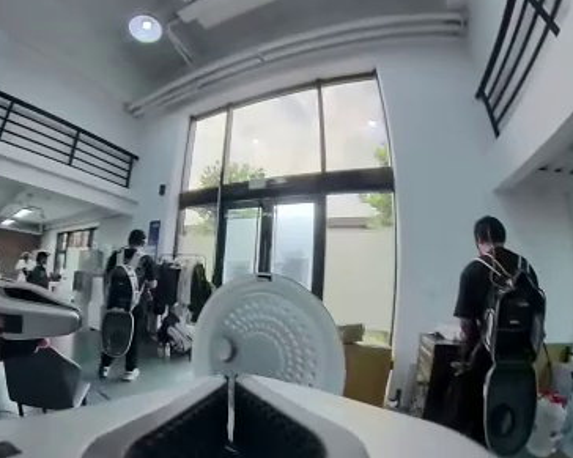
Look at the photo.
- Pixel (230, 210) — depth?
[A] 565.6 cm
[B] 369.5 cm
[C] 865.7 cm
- B
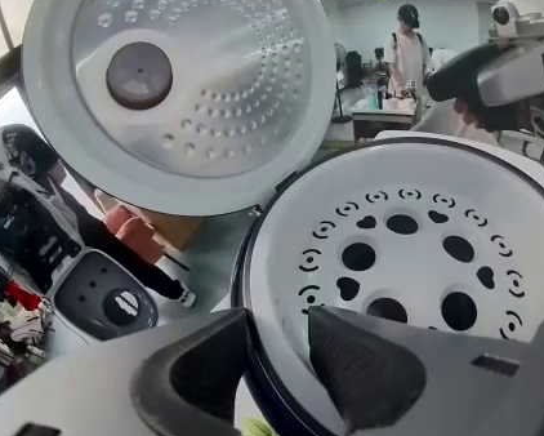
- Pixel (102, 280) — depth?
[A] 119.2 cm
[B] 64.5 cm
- B
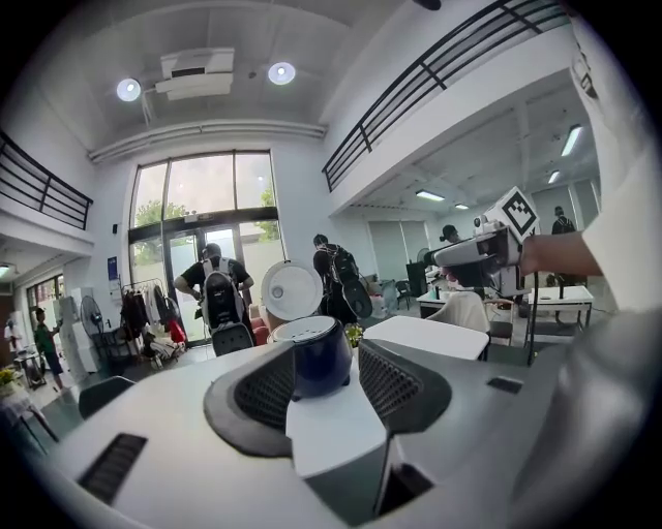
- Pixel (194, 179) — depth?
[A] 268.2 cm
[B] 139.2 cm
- A
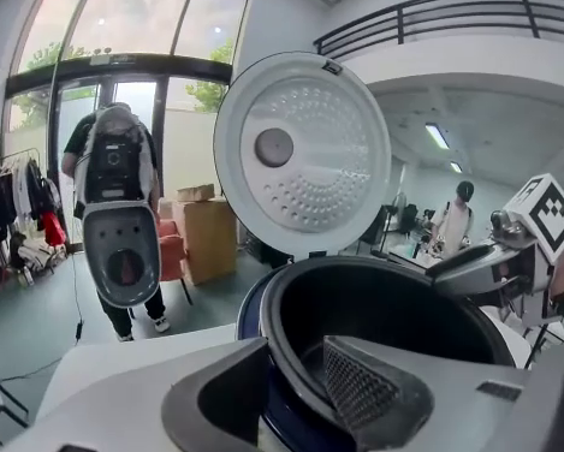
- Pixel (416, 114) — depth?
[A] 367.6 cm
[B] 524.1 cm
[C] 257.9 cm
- C
